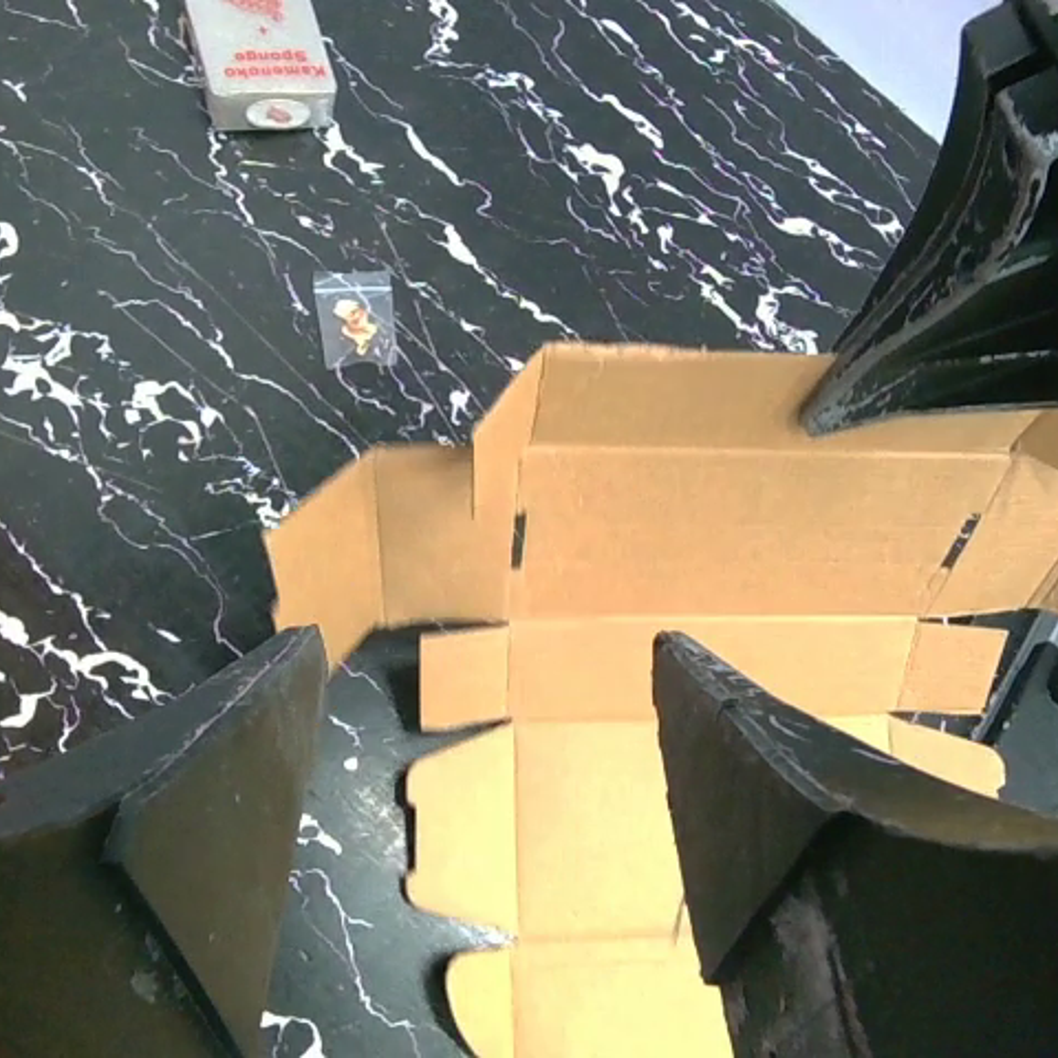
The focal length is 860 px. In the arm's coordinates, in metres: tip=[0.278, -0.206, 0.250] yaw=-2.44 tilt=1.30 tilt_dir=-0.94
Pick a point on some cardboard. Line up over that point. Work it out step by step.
Cardboard: at (640, 490)
Going straight down, the gripper lands at: (343, 811)
Offset right in the image ≈ 0.084 m
Offset up in the image ≈ 0.099 m
Image right, in the arm's axes = (cos(yaw), sin(yaw)) = (cos(-2.44), sin(-2.44)) = (-0.764, -0.645)
Image up, in the arm's axes = (-sin(yaw), cos(yaw)) = (0.645, -0.764)
Move = offset right · image right + offset up · image up = 0.084 · (-0.764, -0.645) + 0.099 · (0.645, -0.764) = (0.000, -0.130) m
Target = tip + move = (0.278, -0.206) + (0.000, -0.130) = (0.278, -0.336) m
Length of the move = √(0.000² + (-0.130)²) = 0.130 m
Already lined up (within 0.02 m)? 0.130 ≥ 0.02, so no
